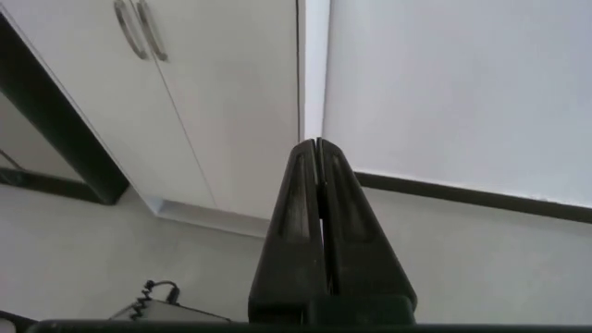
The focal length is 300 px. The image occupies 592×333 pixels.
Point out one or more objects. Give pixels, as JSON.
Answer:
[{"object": "floor", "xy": [481, 250]}, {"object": "coiled cable", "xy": [144, 301]}]

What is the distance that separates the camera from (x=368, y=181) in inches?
43.14

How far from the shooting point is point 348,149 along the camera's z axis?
100.6cm

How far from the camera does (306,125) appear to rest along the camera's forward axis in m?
0.721
